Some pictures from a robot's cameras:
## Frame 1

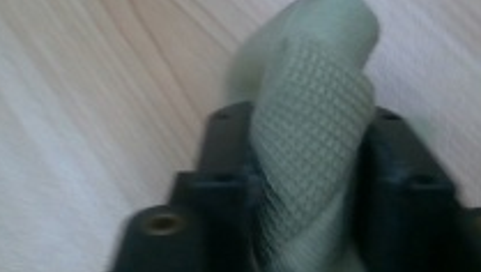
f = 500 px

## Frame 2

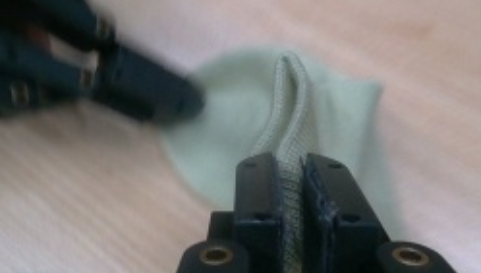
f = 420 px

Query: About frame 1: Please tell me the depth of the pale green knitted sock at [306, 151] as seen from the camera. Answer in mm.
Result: 85mm
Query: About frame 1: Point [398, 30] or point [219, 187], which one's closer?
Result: point [219, 187]
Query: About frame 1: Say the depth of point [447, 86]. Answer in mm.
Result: 124mm
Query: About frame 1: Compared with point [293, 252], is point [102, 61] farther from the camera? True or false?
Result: true
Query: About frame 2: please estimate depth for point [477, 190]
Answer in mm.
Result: 168mm
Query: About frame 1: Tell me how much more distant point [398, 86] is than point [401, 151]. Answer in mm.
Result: 44mm
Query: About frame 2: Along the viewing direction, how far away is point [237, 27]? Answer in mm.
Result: 214mm
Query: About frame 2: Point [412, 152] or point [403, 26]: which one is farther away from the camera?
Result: point [403, 26]
